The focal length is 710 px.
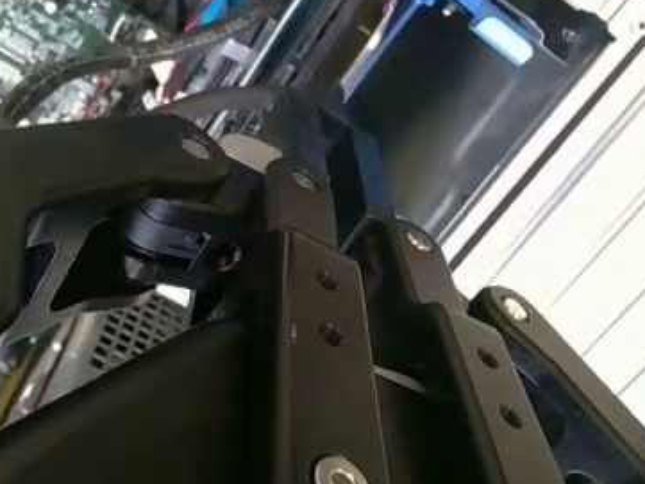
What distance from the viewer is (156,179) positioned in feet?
0.33

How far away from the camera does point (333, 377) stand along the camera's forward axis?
0.08 metres

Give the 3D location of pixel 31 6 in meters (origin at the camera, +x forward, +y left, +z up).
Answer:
(0.297, 0.128, 0.103)

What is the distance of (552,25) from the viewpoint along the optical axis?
0.18 meters

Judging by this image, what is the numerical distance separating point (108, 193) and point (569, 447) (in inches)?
2.99

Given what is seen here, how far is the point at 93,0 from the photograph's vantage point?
0.30 meters

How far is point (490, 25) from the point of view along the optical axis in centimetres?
17.2

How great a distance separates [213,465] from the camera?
0.07 metres

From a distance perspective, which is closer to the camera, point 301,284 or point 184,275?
point 301,284

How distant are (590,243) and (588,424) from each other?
294mm

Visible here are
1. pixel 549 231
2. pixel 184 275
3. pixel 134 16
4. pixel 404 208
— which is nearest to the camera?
pixel 184 275

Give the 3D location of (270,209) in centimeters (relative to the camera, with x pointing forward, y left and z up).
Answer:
(10.7, 0.8, 0.5)

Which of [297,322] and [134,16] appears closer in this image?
[297,322]

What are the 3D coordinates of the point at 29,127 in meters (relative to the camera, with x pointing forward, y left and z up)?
(0.093, 0.040, 0.015)

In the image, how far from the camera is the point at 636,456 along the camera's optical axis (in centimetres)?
10.0

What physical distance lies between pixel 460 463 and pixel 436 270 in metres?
0.04

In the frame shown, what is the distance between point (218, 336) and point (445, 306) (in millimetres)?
42

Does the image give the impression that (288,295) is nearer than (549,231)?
Yes

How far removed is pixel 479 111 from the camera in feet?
0.73

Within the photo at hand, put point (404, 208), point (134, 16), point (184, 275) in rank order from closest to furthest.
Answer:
1. point (184, 275)
2. point (404, 208)
3. point (134, 16)

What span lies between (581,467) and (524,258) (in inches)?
11.33

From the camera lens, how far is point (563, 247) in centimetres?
38.1

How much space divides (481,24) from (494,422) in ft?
0.38
